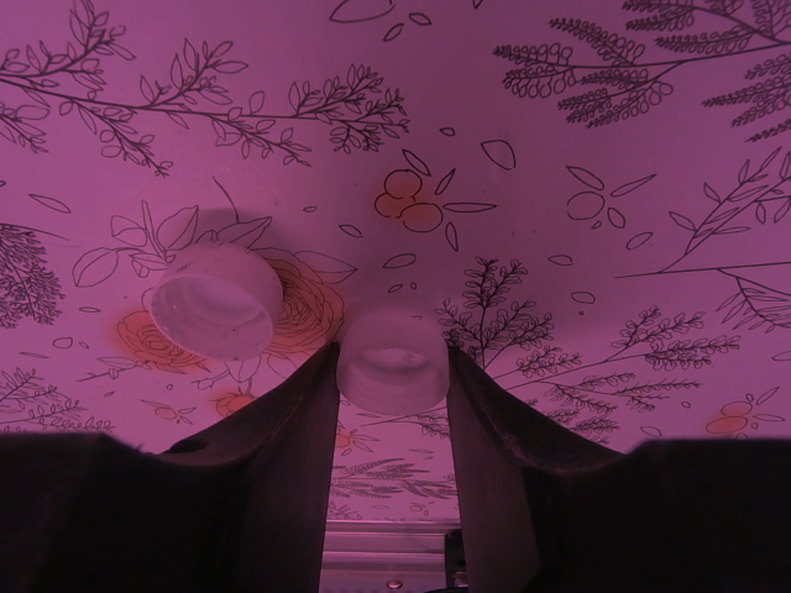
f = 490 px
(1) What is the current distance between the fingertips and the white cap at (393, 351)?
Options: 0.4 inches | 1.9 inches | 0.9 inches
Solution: 0.4 inches
